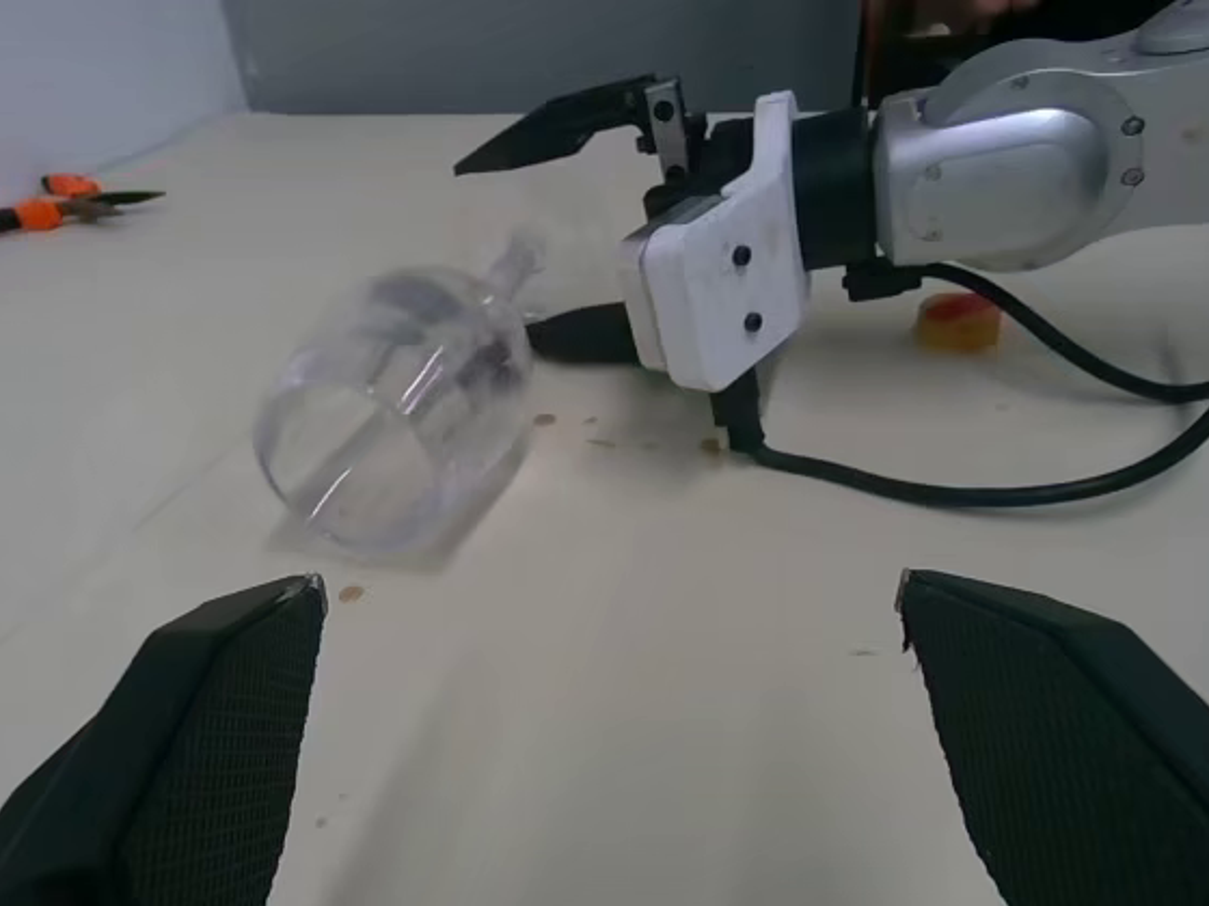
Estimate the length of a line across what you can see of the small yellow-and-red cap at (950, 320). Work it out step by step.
Actual span ≈ 3.1 cm
Edge pixels: (919, 317), (1000, 327)
Span in the image = √((1000 − 919)² + (327 − 317)²) = 82 px
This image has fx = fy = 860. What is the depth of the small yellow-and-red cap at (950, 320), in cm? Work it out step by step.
Depth = focal length × actual span / span in the image = 860 × 3.1 / 82 = 32.5 cm
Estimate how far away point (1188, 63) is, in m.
0.221
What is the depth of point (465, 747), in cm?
21.1
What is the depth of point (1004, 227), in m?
0.252
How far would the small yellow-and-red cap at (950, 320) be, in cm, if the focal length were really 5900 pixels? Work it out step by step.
Depth = focal length × actual span / span in the image = 5900 × 3.1 / 82 = 223.0 cm
